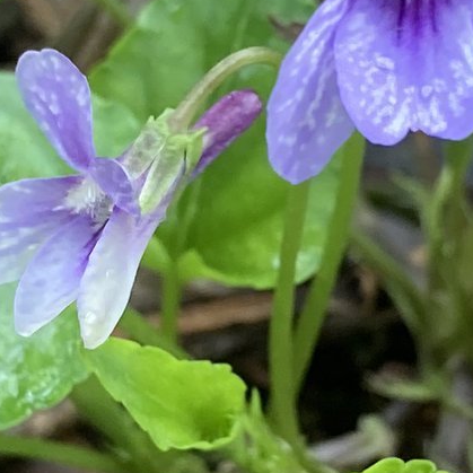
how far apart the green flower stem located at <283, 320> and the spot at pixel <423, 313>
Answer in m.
0.021m
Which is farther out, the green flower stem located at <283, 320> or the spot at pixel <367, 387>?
The spot at pixel <367, 387>
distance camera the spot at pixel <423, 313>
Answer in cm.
11.0cm
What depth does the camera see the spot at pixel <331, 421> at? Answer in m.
0.110m
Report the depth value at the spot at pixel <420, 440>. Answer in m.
0.107m
